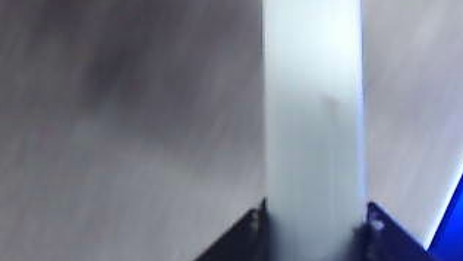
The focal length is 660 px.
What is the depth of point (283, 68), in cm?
11.4
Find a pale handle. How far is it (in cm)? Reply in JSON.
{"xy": [308, 32], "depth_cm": 11.4}
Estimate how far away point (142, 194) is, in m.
0.248
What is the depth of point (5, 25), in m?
0.249
